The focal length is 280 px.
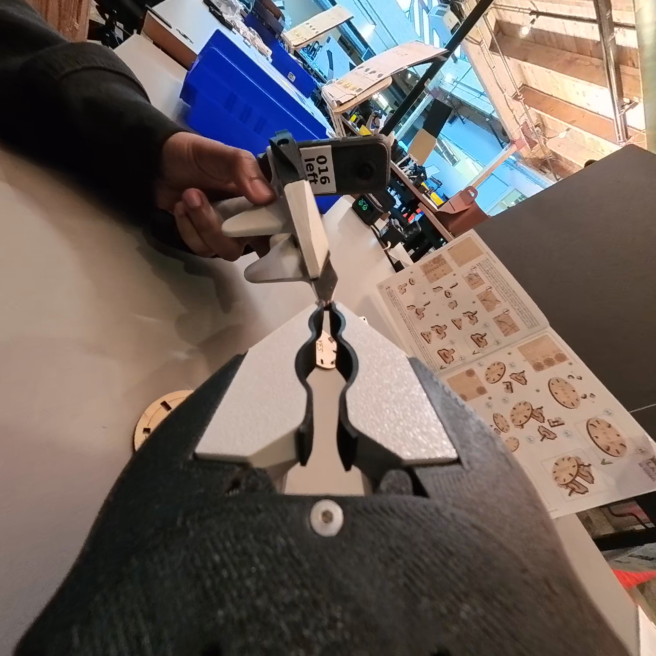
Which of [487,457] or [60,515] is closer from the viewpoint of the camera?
[487,457]

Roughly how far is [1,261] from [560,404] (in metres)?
0.494

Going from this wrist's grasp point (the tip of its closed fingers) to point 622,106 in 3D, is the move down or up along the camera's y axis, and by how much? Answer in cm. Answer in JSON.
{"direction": "up", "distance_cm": 299.7}

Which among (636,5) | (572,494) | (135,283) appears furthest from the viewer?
(636,5)

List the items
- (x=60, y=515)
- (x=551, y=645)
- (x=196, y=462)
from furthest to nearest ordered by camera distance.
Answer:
(x=60, y=515), (x=196, y=462), (x=551, y=645)

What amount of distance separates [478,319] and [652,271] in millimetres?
207

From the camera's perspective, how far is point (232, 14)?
1352 millimetres

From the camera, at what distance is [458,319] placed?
399mm

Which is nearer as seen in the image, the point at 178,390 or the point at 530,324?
the point at 178,390

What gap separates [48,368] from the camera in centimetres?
13.6

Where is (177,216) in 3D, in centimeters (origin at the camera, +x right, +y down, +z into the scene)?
(-11.4, -8.4, 20.7)

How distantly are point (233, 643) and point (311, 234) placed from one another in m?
0.143

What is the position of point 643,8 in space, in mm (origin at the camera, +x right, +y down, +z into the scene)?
(2220, -2249, 1934)

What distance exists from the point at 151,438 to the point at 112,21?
2.521m

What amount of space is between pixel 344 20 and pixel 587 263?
2463 mm

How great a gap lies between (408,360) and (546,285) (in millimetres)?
414

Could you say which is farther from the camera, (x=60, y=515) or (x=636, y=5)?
(x=636, y=5)

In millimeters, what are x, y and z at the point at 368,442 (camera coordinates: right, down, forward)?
(10, 28, 68)

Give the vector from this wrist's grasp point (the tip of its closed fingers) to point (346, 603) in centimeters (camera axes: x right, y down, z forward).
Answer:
(0.3, 5.5, -11.2)

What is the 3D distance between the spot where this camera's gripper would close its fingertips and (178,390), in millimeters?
108

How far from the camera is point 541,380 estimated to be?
333mm

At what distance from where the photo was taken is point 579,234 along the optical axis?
400 millimetres

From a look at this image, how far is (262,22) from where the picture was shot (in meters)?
1.971

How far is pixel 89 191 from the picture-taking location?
0.718 feet

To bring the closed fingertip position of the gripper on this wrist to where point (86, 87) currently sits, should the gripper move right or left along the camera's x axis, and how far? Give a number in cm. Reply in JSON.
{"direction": "left", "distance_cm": 16.8}

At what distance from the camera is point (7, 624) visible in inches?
3.54

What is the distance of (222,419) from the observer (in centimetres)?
7.2
